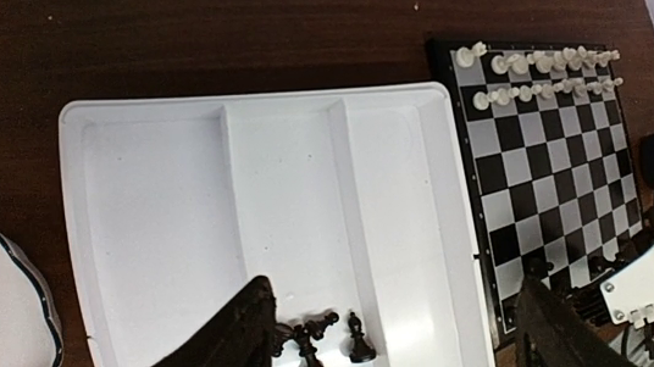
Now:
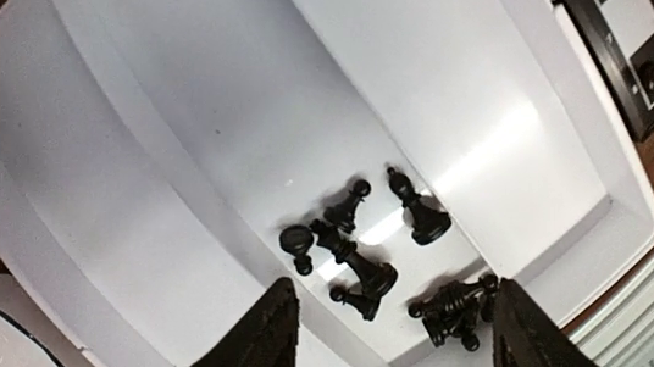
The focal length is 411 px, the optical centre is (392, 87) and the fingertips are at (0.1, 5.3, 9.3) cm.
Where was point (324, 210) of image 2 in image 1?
[306, 321]
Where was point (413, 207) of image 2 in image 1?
[357, 339]
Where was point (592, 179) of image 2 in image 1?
out of view
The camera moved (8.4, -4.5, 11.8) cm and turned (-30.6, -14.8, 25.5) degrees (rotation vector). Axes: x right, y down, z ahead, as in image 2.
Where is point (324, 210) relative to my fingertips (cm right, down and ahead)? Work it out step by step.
Same point in image 1: (306, 321)
Lens distortion: large, but it mostly cancels out here
Corrected for the turn = (306, 321) rotated by (30.6, 14.8, -25.5) degrees = (466, 75)
Parallax in x = 466 − 324 = 142 px
Pixels from centre = 466 − 392 = 74 px
Depth = (focal length × move right − pixels from centre × move ahead) / parallax = (411 × 8.4 − 74 × 11.8) / 142 = (3452.4 − 873.2) / 142 = 2579.2 / 142 = 18.2 cm
Right of the camera ≈ -3.1 cm
Down from the camera ≈ 5.6 cm
From the fingertips = (right, down, depth) − fingertips = (-3.1, 5.6, 18.2) − (0.1, 5.3, 9.3) = (-3.2, 0.3, 8.9) cm
Between the fingers? no
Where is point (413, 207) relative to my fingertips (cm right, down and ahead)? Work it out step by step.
Same point in image 1: (357, 339)
Lens distortion: too large to triangulate
Depth by eye ≈ 17.8 cm
Right of the camera ≈ 0.9 cm
Down from the camera ≈ 5.4 cm
From the fingertips = (right, down, depth) − fingertips = (0.9, 5.4, 17.8) − (0.1, 5.3, 9.3) = (0.8, 0.1, 8.5) cm
Between the fingers? no
